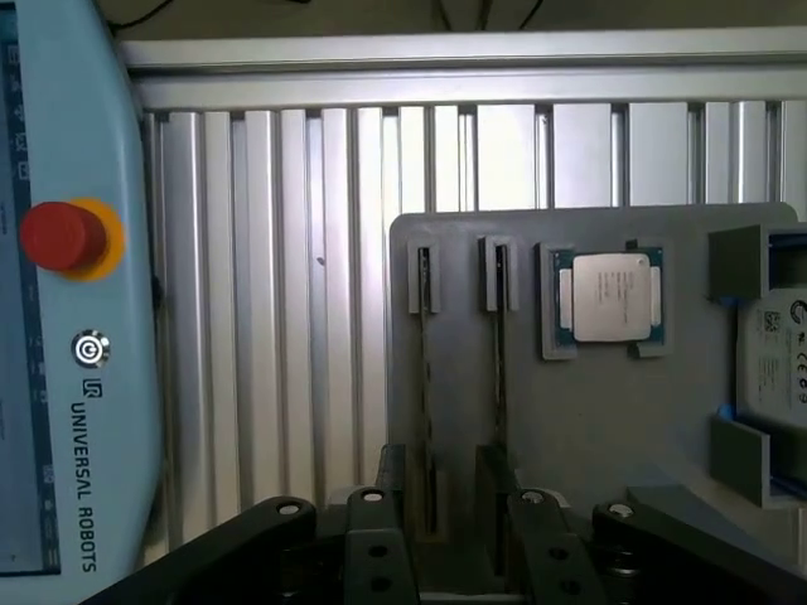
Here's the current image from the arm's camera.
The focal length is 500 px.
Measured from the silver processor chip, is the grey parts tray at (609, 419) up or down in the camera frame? Down
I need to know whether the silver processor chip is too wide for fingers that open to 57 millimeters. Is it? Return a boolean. False
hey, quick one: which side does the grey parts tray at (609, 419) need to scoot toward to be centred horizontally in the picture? Left
